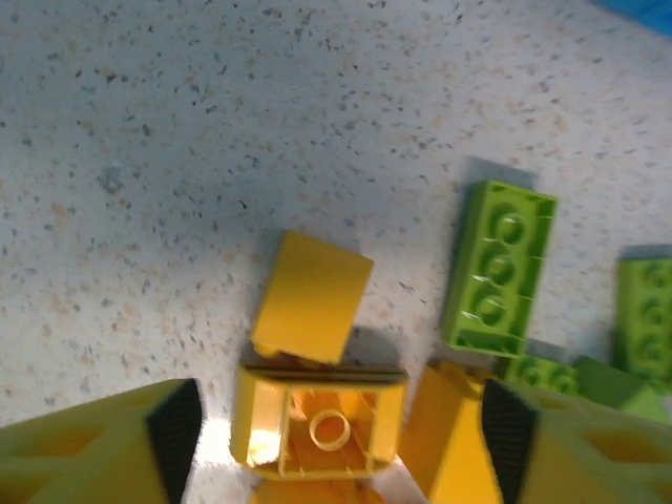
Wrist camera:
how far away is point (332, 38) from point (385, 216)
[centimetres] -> Around 6.6 cm, point to point.
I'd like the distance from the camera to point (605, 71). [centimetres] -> Around 17.0 cm.
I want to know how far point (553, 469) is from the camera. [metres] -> Maybe 0.065 m.
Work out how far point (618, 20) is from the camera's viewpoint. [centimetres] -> Somewhere near 16.9 cm.
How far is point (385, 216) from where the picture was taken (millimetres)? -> Point (385, 216) sits about 155 mm away.
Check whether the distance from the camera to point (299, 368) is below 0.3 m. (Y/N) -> Y
